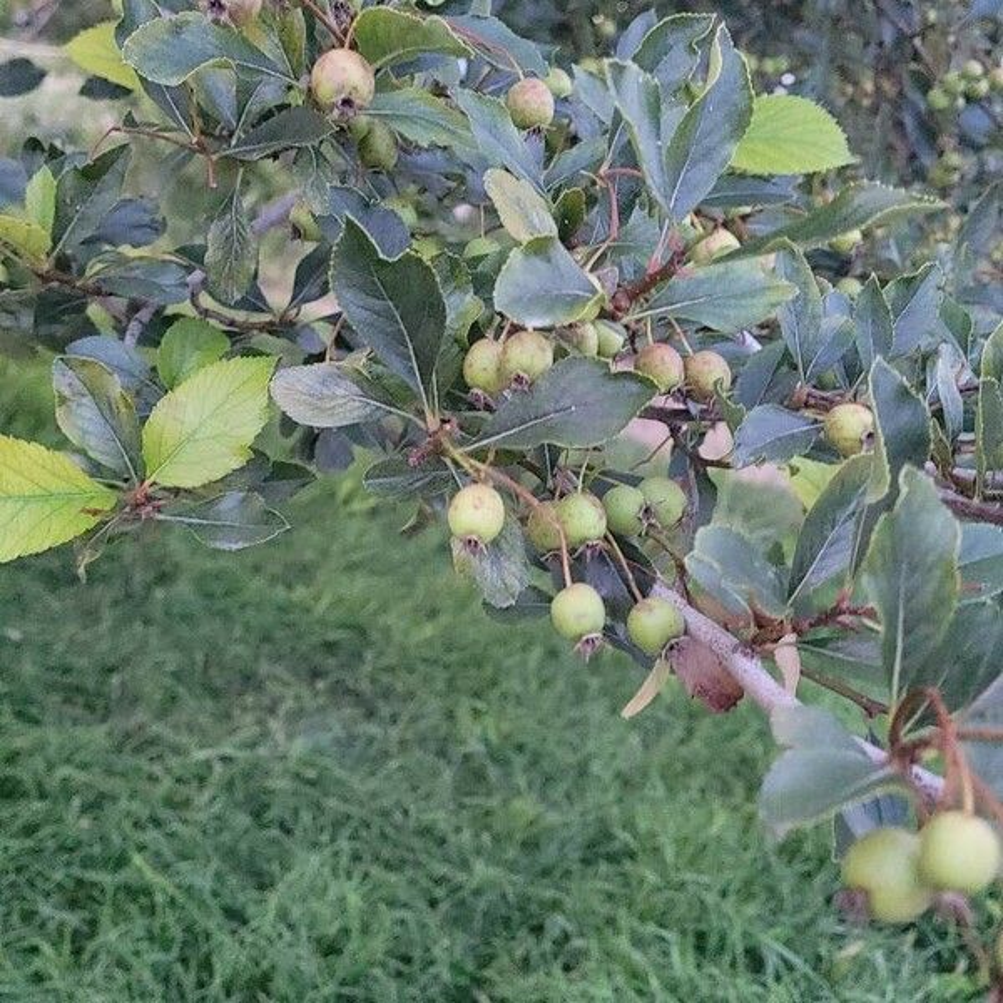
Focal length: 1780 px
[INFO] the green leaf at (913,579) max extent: 39 millimeters
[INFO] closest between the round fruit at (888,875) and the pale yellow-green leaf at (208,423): the round fruit
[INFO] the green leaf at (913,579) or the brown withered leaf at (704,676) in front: the green leaf
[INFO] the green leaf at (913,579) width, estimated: 16 millimeters
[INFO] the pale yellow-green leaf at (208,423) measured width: 23 millimeters
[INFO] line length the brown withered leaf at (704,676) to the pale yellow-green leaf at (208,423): 125 millimeters
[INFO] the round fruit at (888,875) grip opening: 16 millimeters
